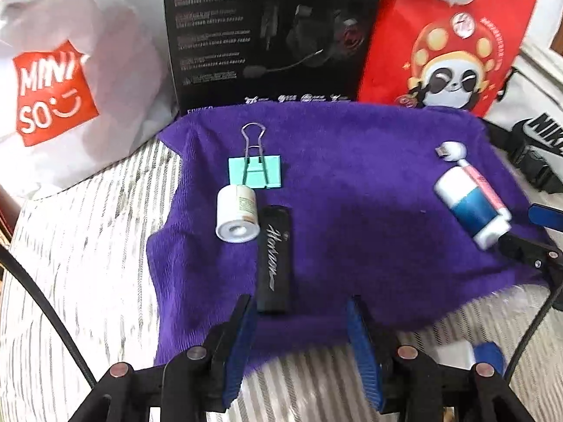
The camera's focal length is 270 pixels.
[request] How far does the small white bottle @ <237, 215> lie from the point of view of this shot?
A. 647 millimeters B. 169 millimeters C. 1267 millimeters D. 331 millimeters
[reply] B. 169 millimeters
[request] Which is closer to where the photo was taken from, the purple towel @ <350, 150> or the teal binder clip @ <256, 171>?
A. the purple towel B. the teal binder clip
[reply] B. the teal binder clip
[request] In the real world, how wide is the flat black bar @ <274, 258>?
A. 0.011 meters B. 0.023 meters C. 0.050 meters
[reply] B. 0.023 meters
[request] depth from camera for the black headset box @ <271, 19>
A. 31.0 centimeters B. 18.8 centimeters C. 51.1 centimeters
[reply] B. 18.8 centimeters
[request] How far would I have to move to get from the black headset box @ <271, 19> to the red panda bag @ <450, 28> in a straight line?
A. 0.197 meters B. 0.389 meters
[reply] A. 0.197 meters
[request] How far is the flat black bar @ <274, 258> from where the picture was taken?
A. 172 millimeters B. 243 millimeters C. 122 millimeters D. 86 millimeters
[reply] A. 172 millimeters
